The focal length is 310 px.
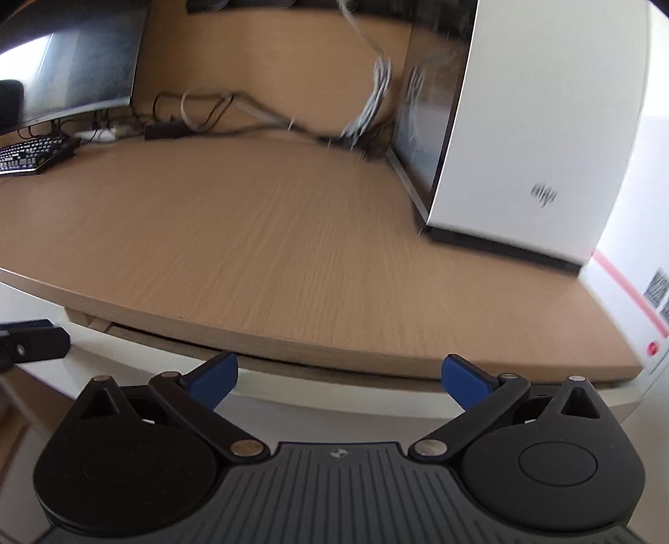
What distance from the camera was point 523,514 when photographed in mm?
32
